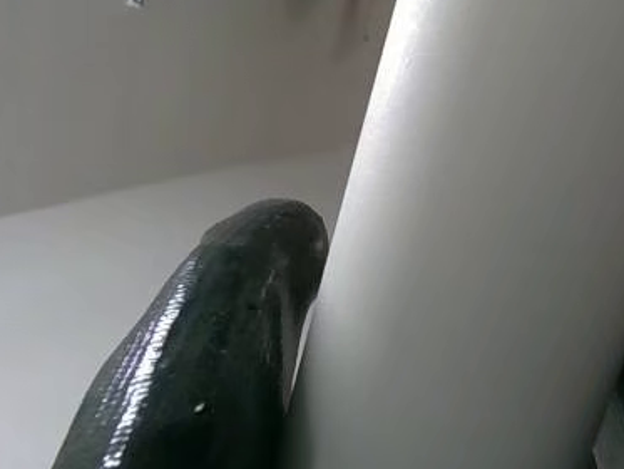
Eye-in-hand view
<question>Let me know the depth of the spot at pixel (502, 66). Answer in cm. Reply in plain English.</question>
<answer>Seen from the camera, the spot at pixel (502, 66) lies at a depth of 6.0 cm.</answer>
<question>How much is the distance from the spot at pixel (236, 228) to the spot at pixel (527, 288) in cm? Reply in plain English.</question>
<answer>The actual distance between the spot at pixel (236, 228) and the spot at pixel (527, 288) is close to 3.6 cm.</answer>
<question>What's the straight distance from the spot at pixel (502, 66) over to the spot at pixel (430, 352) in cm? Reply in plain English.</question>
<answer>The straight-line distance between the spot at pixel (502, 66) and the spot at pixel (430, 352) is 2.7 cm.</answer>
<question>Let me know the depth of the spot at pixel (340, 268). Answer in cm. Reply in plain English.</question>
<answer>The camera depth at the spot at pixel (340, 268) is 7.0 cm.</answer>
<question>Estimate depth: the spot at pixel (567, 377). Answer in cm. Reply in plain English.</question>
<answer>In camera coordinates, the spot at pixel (567, 377) has a depth of 6.4 cm.</answer>
